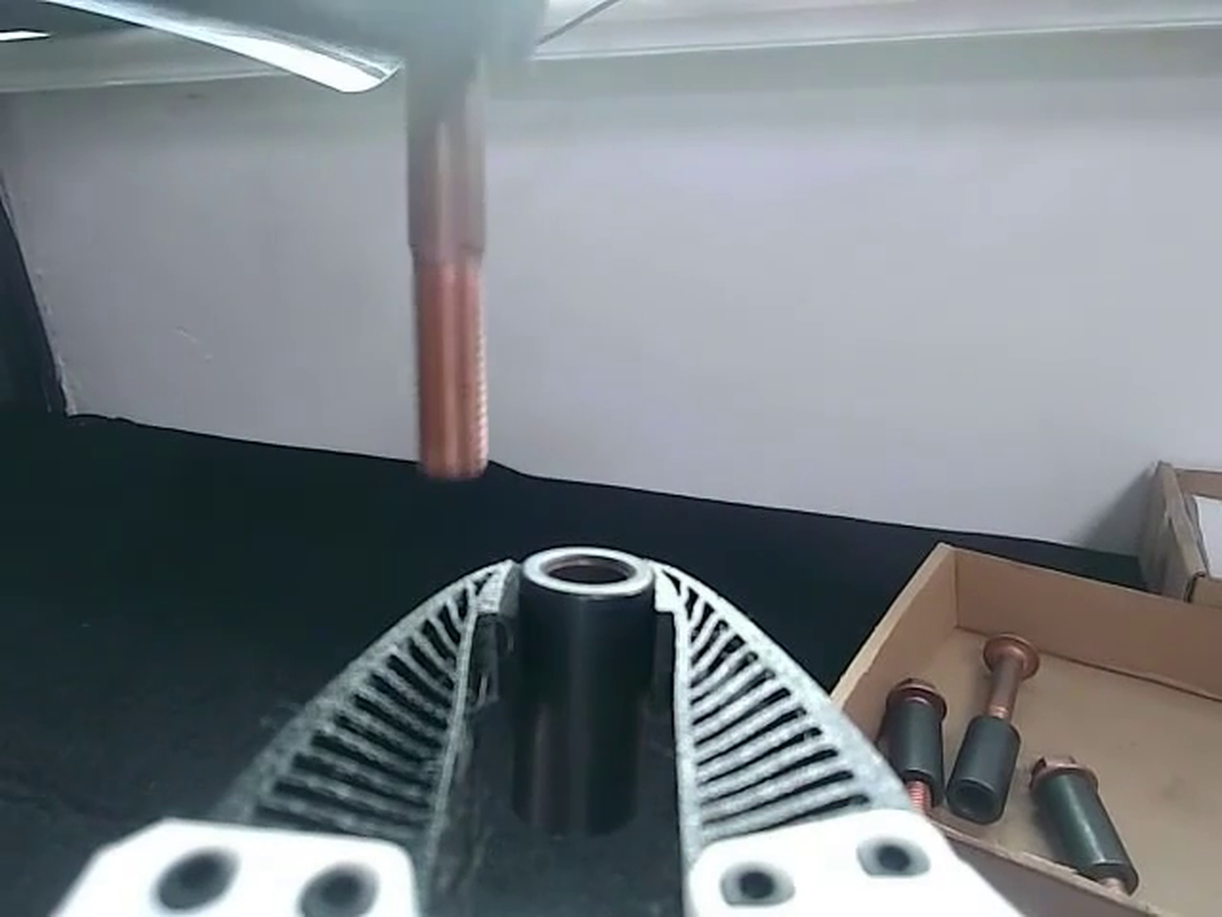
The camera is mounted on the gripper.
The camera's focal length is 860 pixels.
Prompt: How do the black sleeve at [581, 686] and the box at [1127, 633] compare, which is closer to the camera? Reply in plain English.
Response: Of the two, the black sleeve at [581, 686] and the box at [1127, 633], the one nearest the camera is the black sleeve.

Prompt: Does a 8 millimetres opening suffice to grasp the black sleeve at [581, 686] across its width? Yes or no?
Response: No

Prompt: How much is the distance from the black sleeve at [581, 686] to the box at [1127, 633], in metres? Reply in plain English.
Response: Taking depth into account, the black sleeve at [581, 686] and the box at [1127, 633] are 0.316 metres apart.

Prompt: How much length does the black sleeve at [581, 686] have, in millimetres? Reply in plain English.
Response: In real life, the black sleeve at [581, 686] is about 40 millimetres long.

